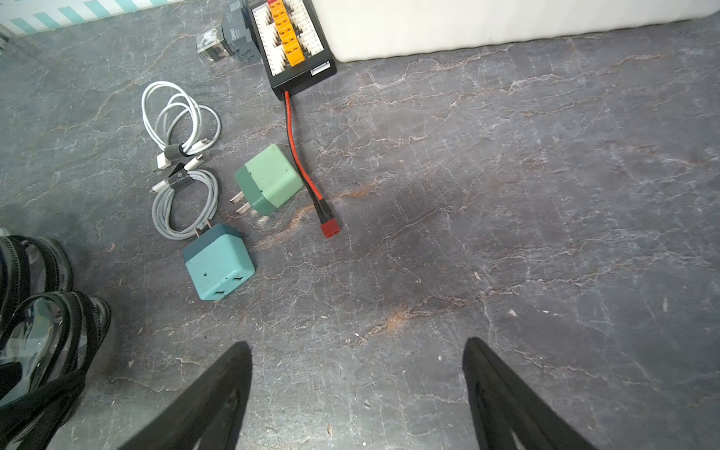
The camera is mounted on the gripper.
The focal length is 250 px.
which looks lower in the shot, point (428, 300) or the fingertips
the fingertips
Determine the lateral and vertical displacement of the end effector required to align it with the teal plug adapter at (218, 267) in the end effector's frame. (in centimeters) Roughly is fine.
11 cm to the left / 3 cm down
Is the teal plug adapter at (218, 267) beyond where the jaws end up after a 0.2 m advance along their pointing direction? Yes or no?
no
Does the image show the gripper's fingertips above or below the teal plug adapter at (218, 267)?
below
